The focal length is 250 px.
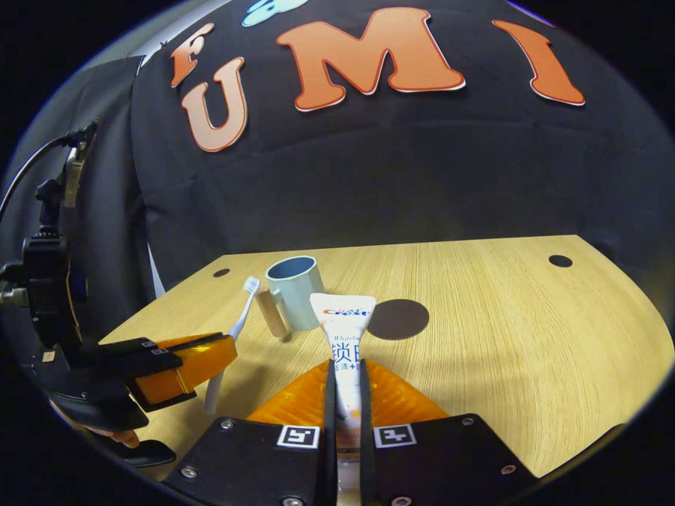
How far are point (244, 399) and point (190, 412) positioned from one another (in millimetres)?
85

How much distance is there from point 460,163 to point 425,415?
1.581 ft

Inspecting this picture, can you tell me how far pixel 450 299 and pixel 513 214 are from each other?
0.296 meters

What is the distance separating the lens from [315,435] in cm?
6.0

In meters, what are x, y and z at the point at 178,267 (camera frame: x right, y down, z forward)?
(-0.619, 0.058, 0.789)

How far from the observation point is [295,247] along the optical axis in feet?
2.261

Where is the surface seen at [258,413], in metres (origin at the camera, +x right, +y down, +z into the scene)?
(-0.035, 0.078, 0.078)

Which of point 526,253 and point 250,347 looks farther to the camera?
point 526,253

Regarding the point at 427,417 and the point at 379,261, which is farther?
the point at 379,261

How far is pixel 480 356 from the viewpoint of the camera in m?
0.206

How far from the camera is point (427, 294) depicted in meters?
0.347

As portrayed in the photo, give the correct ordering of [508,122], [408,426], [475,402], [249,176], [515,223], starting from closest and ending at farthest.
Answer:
[408,426] → [475,402] → [508,122] → [515,223] → [249,176]

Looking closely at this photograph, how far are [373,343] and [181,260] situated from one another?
825 millimetres

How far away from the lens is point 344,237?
2.008ft

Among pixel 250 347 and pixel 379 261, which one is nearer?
pixel 250 347

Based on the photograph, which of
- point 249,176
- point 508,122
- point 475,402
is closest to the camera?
point 475,402

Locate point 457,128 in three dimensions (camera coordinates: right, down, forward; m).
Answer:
(0.228, -0.276, 0.364)

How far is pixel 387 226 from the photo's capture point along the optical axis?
0.552m

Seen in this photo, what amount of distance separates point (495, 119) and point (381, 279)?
1.406ft

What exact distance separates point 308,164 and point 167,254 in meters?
0.678

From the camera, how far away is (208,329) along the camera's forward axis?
37.8cm

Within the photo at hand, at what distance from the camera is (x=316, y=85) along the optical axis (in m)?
0.399

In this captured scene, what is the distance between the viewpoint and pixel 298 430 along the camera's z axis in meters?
0.063
